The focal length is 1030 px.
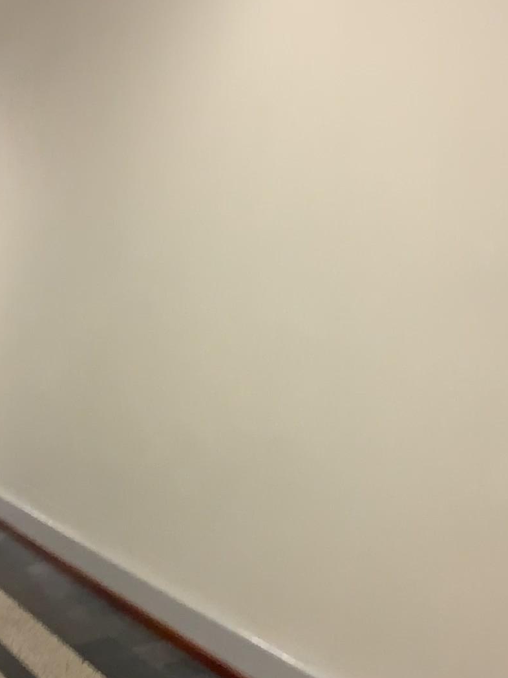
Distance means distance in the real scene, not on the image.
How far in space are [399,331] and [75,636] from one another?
226 centimetres

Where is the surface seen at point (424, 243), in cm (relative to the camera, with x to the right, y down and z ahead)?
(42, -24, 259)

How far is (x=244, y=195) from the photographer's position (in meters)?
3.32

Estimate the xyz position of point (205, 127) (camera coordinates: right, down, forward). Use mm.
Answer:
(-163, -718, 3501)

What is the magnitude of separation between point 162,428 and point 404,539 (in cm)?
143

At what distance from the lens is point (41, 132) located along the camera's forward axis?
4.90 meters

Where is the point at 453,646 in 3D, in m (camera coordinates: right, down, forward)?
(0.50, 0.77, 2.61)

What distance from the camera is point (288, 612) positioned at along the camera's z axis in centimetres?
329

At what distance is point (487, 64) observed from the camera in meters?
2.36

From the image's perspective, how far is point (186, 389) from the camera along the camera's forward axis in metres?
3.75

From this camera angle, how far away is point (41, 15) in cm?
485

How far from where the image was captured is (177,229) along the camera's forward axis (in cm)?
373

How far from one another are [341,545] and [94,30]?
2.46 metres

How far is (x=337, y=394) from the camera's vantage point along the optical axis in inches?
117

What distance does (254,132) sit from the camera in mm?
3241
